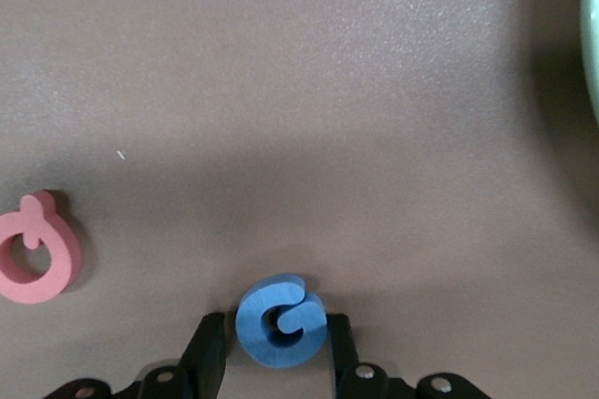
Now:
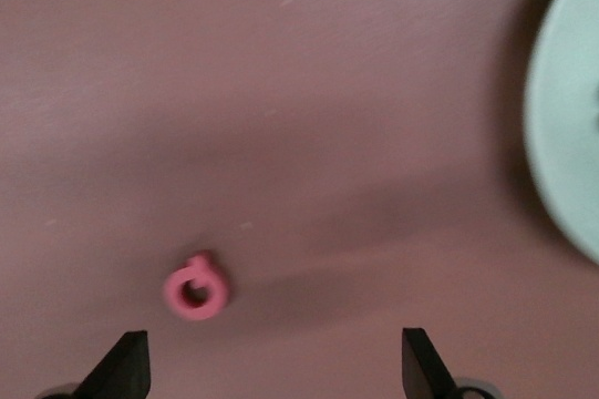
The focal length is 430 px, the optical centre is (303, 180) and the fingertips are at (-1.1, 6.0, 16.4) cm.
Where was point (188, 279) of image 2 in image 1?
[17, 232]
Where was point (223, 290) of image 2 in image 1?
[68, 257]
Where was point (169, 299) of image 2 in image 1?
out of view
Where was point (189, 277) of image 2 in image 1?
[18, 229]
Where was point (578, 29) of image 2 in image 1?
out of view
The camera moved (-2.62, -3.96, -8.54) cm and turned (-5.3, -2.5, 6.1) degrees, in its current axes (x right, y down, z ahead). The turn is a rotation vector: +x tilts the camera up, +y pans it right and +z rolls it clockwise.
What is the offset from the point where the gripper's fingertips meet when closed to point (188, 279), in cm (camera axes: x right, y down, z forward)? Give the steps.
In image 1: (17, 232)
Lens distortion: small
Without the rotation = (17, 232) rotated by (5.3, 2.5, -6.1) degrees = (51, 219)
Disparity in x = 51 − 188 = -137 px
Pixels from centre = 51 − 303 = -252 px
Depth = (focal length × move right − pixels from centre × move ahead) ÷ disparity = (430 × (-2.62) − (-252) × (-8.54)) ÷ (-137) = (-1126.6 − 2152.08) ÷ (-137) = -3278.68 ÷ (-137) = 23.9 cm
Right of the camera = (x − centre x) × depth ÷ focal length = (188 − 303) × 23.9 ÷ 430 = -6.4 cm
Down from the camera = (y − centre y) × depth ÷ focal length = (279 − 180) × 23.9 ÷ 430 = 5.5 cm
Offset = (right, down, depth) − fingertips = (-6.4, 5.5, 23.9) − (-1.1, 6.0, 16.4) = (-5.3, -0.5, 7.5) cm
Between the fingers? no
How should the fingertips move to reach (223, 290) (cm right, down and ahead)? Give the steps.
In image 1: (68, 257)
Lens distortion: small
Without the rotation = (68, 257) rotated by (5.3, 2.5, -6.1) degrees = (102, 238)
Disparity in x = 102 − 223 = -121 px
Pixels from centre = 102 − 303 = -201 px
Depth = (focal length × move right − pixels from centre × move ahead) ÷ disparity = (430 × (-2.62) − (-201) × (-8.54)) ÷ (-121) = (-1126.6 − 1716.54) ÷ (-121) = -2843.14 ÷ (-121) = 23.5 cm
Right of the camera = (x − centre x) × depth ÷ focal length = (223 − 303) × 23.5 ÷ 430 = -4.4 cm
Down from the camera = (y − centre y) × depth ÷ focal length = (290 − 180) × 23.5 ÷ 430 = 6.0 cm
Offset = (right, down, depth) − fingertips = (-4.4, 6.0, 23.5) − (-1.1, 6.0, 16.4) = (-3.3, 0.0, 7.1) cm
Between the fingers? no
